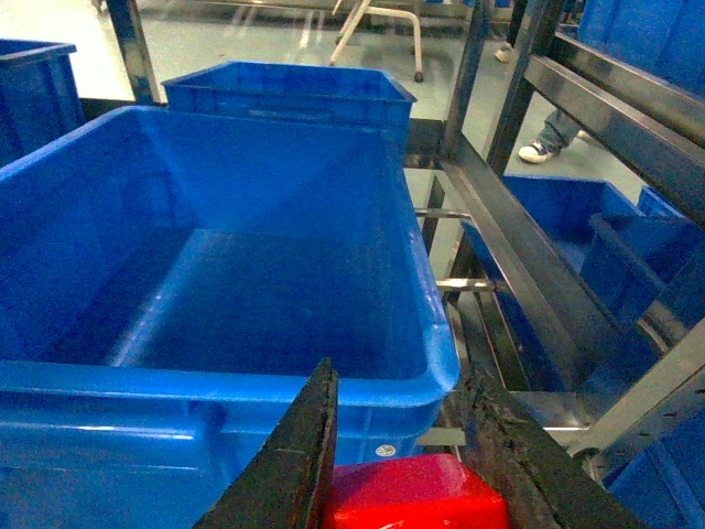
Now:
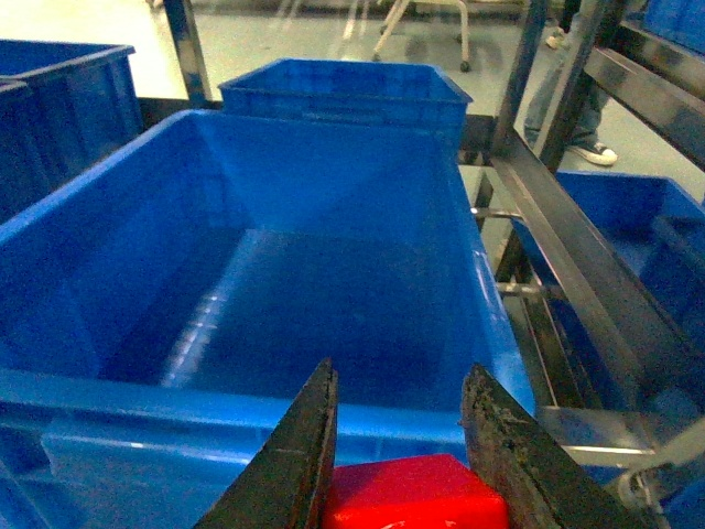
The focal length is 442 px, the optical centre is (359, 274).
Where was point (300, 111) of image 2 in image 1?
[246, 109]
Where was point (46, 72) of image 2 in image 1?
out of view
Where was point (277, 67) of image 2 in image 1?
[227, 69]
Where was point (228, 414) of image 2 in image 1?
[150, 388]
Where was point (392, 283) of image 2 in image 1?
[342, 279]
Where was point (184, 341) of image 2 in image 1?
[124, 340]
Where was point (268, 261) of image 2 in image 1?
[215, 260]
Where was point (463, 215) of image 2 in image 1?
[404, 210]
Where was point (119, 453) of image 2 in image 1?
[32, 434]
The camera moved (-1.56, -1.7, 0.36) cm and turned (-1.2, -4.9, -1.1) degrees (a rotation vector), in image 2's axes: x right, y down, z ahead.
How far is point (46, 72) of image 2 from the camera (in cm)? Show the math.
Same point in image 1: out of view, so can't triangulate
Estimated depth ≈ 67.1 cm
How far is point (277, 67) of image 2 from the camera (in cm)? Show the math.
Same point in image 1: (227, 69)
Lens distortion: small
With the camera's turn undone = (227, 69) rotated by (1.2, 4.9, 1.1) degrees = (270, 60)
Parallax in x = 270 - 277 = -7 px, too small to triangulate
Estimated depth ≈ 85.0 cm
